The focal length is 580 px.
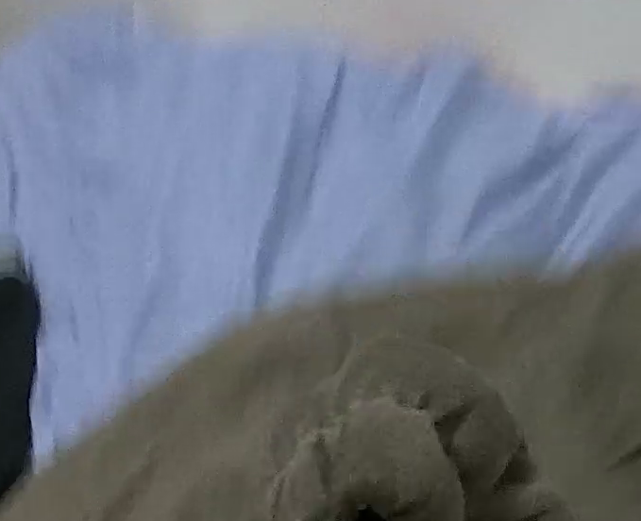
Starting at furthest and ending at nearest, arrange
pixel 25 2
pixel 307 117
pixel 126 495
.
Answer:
pixel 25 2, pixel 307 117, pixel 126 495

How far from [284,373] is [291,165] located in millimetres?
191

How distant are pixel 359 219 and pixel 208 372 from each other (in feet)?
0.511

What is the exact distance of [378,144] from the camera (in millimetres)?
456

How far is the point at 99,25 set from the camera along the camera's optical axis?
2.491 ft

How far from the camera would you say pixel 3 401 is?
42.1cm

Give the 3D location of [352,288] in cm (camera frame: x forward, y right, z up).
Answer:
(38.2, 2.1, -1.8)

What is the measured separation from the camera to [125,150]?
555 mm

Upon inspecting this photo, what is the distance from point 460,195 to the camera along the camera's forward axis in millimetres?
421

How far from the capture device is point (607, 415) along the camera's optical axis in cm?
27.1

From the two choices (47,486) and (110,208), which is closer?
(47,486)

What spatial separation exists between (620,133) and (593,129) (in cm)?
2.3

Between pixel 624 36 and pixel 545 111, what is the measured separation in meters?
0.368

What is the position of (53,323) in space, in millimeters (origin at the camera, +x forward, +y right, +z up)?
(458, -228, -43)

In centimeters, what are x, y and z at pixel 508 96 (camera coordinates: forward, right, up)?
(47.0, 15.5, 14.7)

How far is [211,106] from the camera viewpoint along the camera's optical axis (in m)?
0.521

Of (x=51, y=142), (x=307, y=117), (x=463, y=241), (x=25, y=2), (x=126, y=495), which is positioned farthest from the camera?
(x=25, y=2)

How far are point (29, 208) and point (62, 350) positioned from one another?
0.943 ft

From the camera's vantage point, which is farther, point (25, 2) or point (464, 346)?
point (25, 2)

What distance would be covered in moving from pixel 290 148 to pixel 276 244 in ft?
0.313

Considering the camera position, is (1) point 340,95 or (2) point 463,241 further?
(1) point 340,95

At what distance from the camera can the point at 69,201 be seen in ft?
1.876

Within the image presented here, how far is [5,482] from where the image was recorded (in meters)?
0.365
